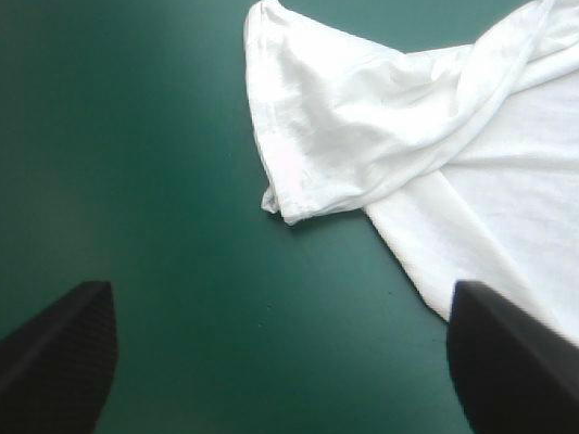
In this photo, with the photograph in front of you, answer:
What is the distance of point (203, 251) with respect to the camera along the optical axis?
16.71 inches

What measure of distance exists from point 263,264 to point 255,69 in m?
0.160

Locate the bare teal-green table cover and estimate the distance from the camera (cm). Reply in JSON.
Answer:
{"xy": [101, 161], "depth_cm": 46.5}

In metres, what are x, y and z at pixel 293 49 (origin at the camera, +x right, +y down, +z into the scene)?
(0.004, -0.136, 0.425)

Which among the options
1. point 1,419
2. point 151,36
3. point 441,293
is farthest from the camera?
point 151,36

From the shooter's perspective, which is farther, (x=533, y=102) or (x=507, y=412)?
(x=533, y=102)

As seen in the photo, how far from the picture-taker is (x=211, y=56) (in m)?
0.479

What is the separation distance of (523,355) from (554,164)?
346 mm

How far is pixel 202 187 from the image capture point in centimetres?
44.1

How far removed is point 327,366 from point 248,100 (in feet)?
0.697

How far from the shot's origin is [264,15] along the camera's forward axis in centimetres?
45.5

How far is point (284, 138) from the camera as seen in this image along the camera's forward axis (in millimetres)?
415

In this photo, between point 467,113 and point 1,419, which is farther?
point 467,113

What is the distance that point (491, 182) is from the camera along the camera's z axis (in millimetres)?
400

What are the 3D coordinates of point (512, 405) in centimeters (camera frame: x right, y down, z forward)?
(3.8, 3.2, 9.5)

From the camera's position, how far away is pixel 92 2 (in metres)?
0.521

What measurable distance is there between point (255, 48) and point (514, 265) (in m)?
0.261

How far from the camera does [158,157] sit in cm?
45.6
